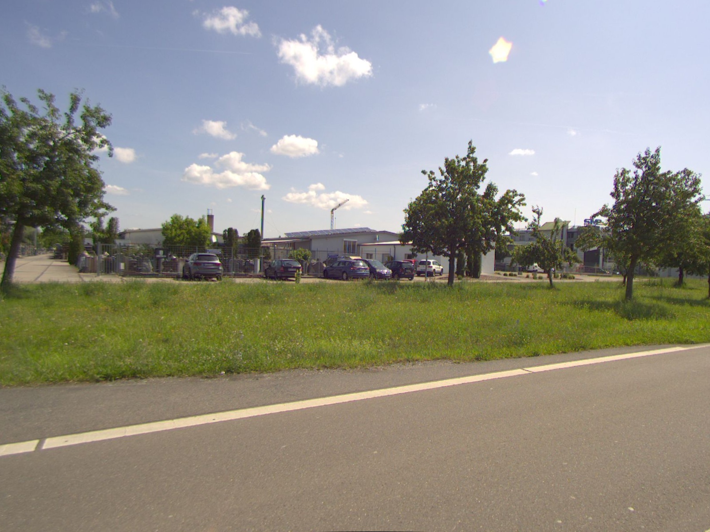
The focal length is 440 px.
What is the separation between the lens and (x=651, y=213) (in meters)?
15.9

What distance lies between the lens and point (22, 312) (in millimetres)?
9385

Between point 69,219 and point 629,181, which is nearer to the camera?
point 69,219

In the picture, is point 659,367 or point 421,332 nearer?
point 659,367

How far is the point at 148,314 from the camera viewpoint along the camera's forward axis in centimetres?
1017

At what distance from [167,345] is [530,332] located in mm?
7060

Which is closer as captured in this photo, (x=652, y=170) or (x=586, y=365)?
(x=586, y=365)

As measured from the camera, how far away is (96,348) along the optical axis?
7109 millimetres

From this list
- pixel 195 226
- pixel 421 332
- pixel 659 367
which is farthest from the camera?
pixel 195 226

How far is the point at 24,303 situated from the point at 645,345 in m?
14.0

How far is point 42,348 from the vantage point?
22.8ft

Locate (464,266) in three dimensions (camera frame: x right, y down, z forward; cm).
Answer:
(1122, 4, 4389)

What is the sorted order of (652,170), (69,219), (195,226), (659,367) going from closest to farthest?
1. (659,367)
2. (69,219)
3. (652,170)
4. (195,226)

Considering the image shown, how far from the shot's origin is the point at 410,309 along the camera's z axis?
11.5 meters

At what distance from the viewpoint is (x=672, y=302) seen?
16791 mm

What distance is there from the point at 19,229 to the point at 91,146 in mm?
2990

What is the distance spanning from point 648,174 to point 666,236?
249 cm

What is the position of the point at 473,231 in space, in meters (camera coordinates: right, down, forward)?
(5.10, -1.42, 18.51)

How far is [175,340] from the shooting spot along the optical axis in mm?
7926

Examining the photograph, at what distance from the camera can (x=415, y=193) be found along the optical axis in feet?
67.5

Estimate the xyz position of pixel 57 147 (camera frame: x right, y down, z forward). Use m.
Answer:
(-7.70, -2.96, 11.77)

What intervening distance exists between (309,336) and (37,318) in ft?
17.9

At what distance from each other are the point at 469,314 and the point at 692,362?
515cm
